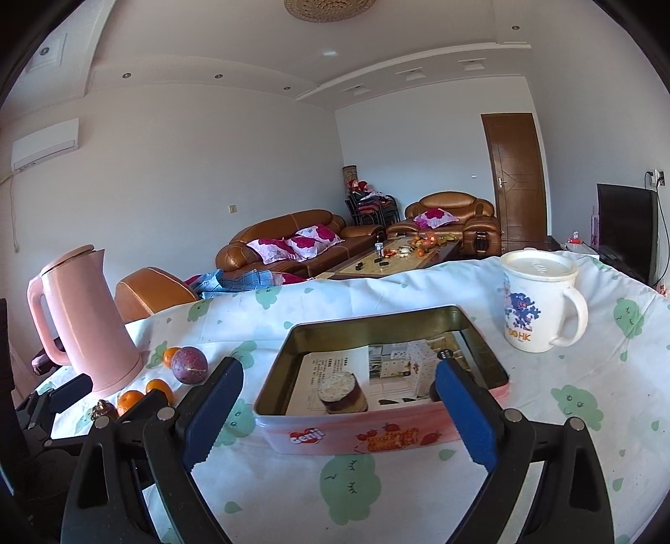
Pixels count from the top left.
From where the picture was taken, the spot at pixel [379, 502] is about 12.6 cm away.
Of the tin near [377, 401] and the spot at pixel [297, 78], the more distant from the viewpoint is the spot at pixel [297, 78].
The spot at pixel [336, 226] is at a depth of 366.2 cm.
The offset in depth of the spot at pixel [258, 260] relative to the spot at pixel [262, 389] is 226.7 cm.
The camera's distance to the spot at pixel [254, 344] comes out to 34.6 cm.
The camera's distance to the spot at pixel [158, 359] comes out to 35.0 cm.
